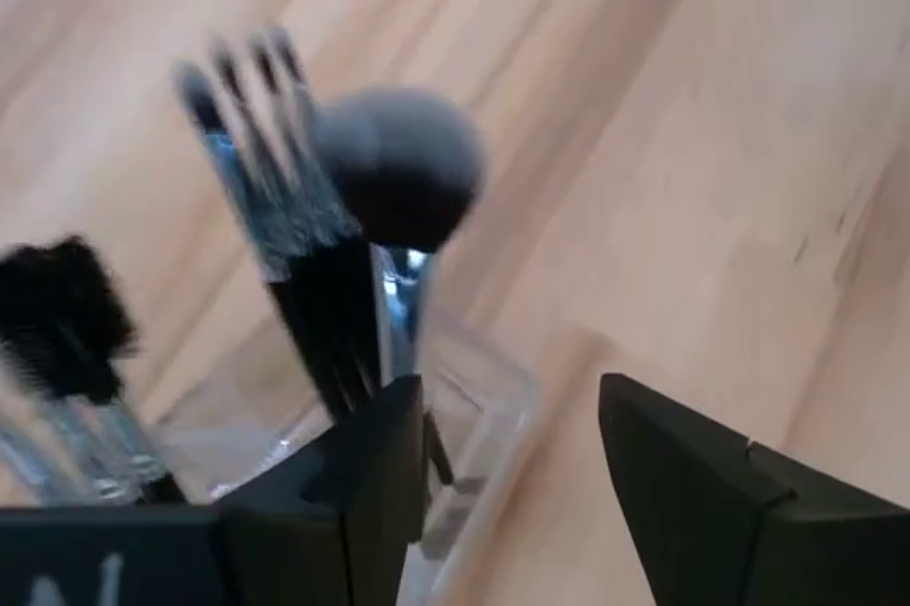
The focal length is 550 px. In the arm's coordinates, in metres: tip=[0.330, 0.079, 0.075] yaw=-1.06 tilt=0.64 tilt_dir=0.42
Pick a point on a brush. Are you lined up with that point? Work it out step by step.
Brush: pixel (54, 490)
Going straight down, the gripper lands at: (481, 431)
Offset right in the picture ≈ -0.137 m
Offset up in the picture ≈ -0.019 m
Picture right, in the arm's axes = (cos(yaw), sin(yaw)) = (cos(-1.06), sin(-1.06)) = (0.489, -0.872)
Picture up, in the arm's axes = (-sin(yaw), cos(yaw)) = (0.872, 0.489)
Move = offset right × picture right + offset up × picture up = -0.137 × (0.489, -0.872) + (-0.019) × (0.872, 0.489) = (-0.084, 0.110) m
Goal = tip + move = (0.330, 0.079) + (-0.084, 0.110) = (0.246, 0.189) m
Length of the move = √((-0.084)² + 0.110²) = 0.138 m
Lined up (within 0.02 m)? 0.138 ≥ 0.02, so no
